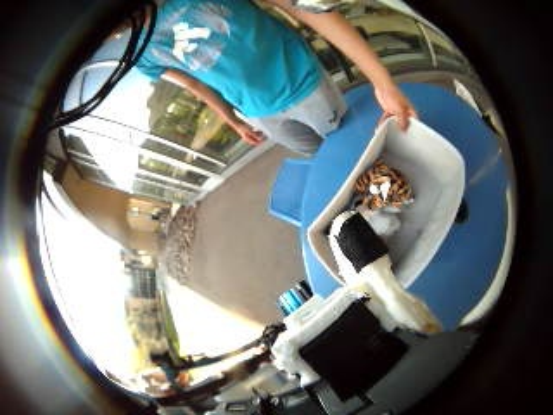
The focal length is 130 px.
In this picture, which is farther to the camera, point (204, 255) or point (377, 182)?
point (204, 255)

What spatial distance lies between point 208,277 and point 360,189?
11.346ft

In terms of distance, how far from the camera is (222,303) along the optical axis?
6.892 ft

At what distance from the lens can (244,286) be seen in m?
1.777

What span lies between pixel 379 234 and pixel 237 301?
2355 millimetres

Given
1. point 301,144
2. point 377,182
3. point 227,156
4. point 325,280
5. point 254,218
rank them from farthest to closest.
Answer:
point 227,156 > point 254,218 > point 301,144 > point 325,280 > point 377,182

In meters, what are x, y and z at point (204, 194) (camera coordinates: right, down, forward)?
(-2.044, -0.285, 3.570)

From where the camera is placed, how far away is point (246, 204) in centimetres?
213.0

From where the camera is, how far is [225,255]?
2282 millimetres

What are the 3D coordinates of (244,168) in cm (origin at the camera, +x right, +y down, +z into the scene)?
(-57.5, -67.7, 242.1)

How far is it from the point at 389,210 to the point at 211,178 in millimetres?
3158

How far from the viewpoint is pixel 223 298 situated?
209.6cm

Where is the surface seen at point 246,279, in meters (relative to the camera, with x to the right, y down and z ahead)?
(-0.428, 1.120, 1.786)

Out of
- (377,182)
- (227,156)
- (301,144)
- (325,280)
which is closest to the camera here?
(377,182)

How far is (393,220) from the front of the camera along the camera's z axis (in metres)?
0.243

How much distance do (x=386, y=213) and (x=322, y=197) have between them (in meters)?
0.221

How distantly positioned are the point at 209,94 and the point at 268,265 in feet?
5.563

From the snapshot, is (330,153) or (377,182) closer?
(377,182)

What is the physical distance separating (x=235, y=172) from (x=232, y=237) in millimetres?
1327

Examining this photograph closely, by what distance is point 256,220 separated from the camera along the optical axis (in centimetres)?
187.5

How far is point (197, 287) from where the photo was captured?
9.976ft

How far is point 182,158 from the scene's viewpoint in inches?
85.77

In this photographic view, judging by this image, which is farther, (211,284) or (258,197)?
(211,284)
